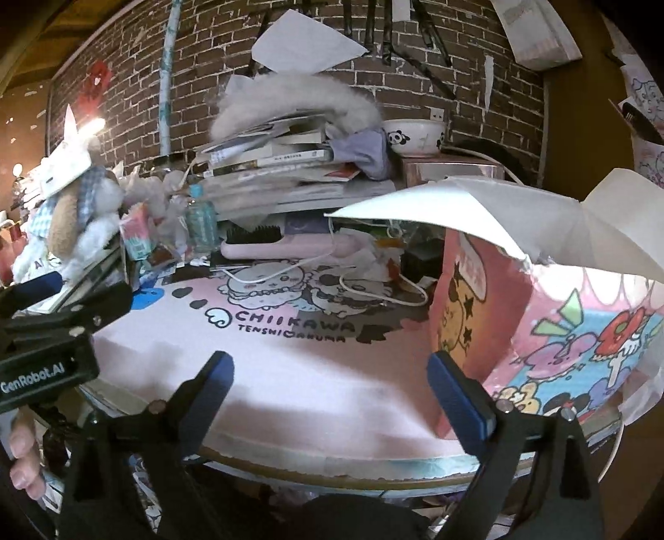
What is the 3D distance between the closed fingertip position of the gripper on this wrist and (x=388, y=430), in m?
0.079

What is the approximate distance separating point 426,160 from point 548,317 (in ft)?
1.107

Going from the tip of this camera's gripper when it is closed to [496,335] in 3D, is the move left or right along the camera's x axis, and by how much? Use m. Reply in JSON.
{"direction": "right", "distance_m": 0.073}

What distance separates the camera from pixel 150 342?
0.209 m

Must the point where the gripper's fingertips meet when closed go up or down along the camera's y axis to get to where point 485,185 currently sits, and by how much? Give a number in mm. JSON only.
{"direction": "up", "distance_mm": 117}

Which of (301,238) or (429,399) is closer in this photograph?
(429,399)

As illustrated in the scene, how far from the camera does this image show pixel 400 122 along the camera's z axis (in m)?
0.332

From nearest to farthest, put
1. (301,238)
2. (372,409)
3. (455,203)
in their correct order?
(455,203), (372,409), (301,238)

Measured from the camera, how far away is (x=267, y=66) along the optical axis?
505mm

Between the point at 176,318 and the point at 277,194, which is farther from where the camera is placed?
the point at 277,194

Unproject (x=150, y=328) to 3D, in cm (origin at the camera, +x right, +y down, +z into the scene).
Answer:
(-20.0, 5.2, 22.5)

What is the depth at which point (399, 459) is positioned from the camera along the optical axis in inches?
5.18

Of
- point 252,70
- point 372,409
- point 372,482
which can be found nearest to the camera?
point 372,482

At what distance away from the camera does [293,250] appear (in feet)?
1.136

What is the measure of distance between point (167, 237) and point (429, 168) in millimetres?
465

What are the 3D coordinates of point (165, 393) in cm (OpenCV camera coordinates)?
(-13.9, 9.3, 16.4)

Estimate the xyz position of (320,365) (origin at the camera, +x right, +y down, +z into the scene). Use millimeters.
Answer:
(-10, 69, 203)

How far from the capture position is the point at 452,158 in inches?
13.70

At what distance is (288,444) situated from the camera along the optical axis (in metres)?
0.142

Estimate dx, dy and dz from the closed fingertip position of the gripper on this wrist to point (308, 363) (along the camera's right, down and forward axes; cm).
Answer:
(-2.1, 3.1, 7.5)

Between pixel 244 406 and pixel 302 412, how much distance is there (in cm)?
4.4

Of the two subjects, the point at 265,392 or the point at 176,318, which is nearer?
the point at 265,392

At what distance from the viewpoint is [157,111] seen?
0.579 m

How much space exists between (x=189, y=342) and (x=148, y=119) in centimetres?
90.4

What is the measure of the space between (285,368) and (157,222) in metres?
0.428

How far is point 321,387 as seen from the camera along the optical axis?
0.603 ft

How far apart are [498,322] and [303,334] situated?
17.5cm
